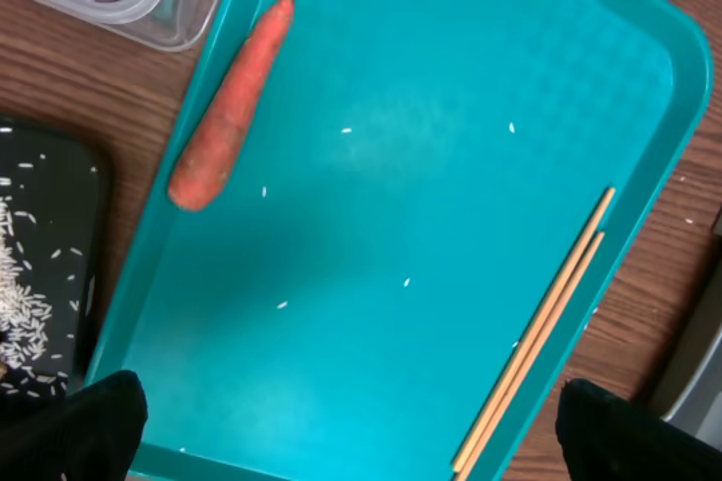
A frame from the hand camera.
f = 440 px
Would the orange carrot survive a crop that discards everything to the left of the gripper?
No
If the camera panned left, would the orange carrot's distance from the centre of the view grow?
No
